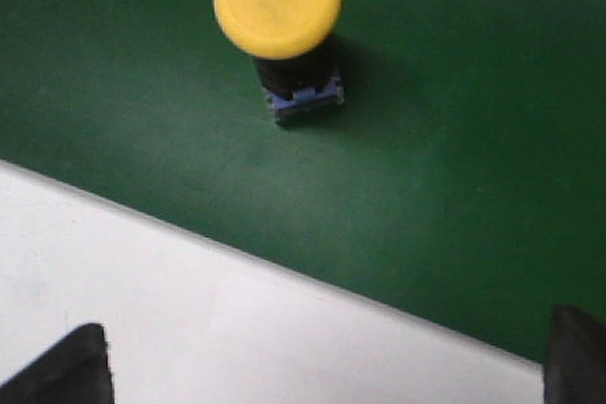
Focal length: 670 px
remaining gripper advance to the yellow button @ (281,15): 92 mm
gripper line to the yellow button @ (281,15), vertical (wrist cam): up: 49 mm
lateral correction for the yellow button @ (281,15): left: 15 mm
